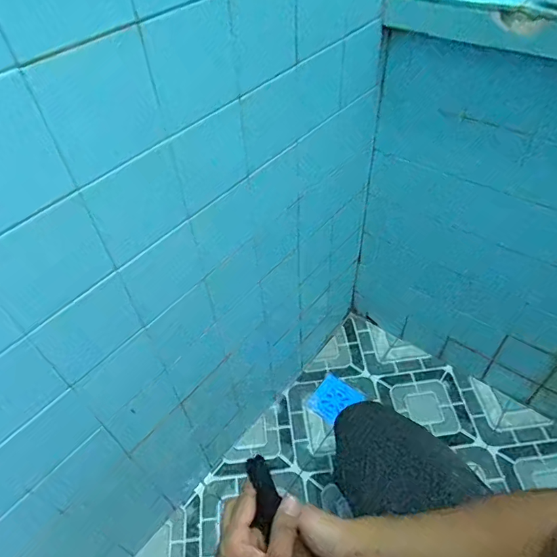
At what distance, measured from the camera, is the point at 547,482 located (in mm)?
891

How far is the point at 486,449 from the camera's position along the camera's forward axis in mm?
938

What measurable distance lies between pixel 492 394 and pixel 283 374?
49.8 cm

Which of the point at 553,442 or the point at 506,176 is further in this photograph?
the point at 553,442

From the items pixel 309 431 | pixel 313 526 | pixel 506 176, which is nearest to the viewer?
pixel 313 526

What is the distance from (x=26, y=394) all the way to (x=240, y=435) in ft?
1.528

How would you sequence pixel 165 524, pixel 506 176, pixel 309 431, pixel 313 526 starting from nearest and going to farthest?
1. pixel 313 526
2. pixel 506 176
3. pixel 165 524
4. pixel 309 431

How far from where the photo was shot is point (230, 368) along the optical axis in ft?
3.410

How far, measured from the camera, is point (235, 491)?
36.04 inches

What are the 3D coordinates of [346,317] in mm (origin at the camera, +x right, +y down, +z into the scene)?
(184, 105, 1158)

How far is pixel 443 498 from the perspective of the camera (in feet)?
2.421

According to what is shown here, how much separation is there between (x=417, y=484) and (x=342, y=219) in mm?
554

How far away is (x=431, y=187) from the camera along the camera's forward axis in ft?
2.695

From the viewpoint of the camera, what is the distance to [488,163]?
2.386ft

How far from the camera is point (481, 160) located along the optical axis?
72.8cm

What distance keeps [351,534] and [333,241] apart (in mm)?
654

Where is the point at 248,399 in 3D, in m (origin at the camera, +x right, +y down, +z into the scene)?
(-0.072, 0.290, 1.027)

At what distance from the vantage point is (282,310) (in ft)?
3.559

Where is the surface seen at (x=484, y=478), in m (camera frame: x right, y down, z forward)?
(0.434, 0.421, 0.904)

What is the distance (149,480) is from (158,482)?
21mm

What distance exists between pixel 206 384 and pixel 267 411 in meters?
0.160

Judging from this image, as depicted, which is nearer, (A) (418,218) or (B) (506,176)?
(B) (506,176)

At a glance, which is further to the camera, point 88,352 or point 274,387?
point 274,387
